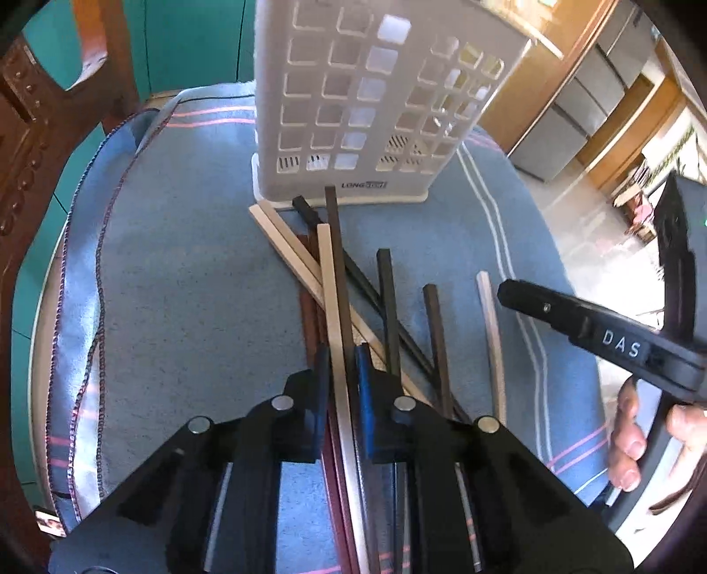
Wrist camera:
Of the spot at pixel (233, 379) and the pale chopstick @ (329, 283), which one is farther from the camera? The pale chopstick @ (329, 283).
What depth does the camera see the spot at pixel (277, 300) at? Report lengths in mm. 141 millimeters.
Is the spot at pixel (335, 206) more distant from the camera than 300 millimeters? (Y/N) N.
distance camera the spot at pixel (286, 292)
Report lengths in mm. 144 millimeters.
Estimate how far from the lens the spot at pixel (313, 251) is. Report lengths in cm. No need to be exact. 15 centimeters.
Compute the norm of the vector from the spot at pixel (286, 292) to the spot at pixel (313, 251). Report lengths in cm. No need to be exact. 3 centimeters.
